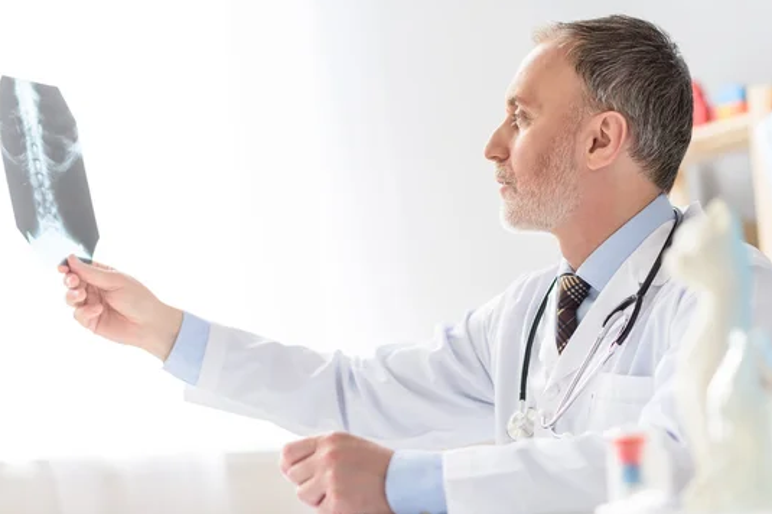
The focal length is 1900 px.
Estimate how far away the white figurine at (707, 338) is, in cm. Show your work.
Edges: (707, 206), (724, 509)
True span ≈ 22.1 cm
Span in the image = √((724 - 707)² + (509 - 206)²) = 303 px
Distance = focal length · true span / span in the image = 1900 · 22.1 / 303 = 138.6 cm
